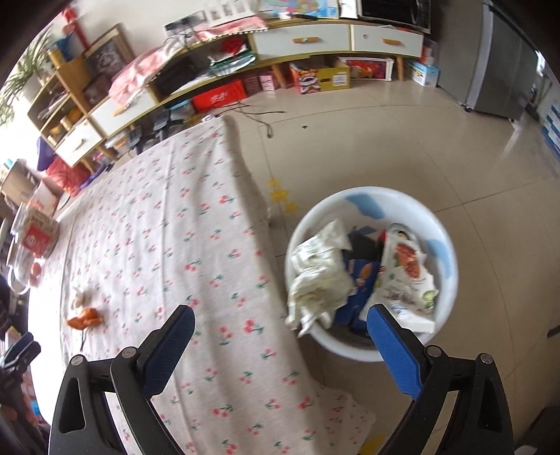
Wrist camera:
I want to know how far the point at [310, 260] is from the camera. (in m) Maybe 0.191 m.
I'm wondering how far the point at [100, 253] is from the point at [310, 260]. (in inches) I get 12.7 in.
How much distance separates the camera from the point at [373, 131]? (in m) About 0.690 m from the camera.
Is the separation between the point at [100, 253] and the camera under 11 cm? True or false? false
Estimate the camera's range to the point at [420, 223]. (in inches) 8.5 in from the camera.
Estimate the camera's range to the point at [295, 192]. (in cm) Its depth is about 62.0 cm.
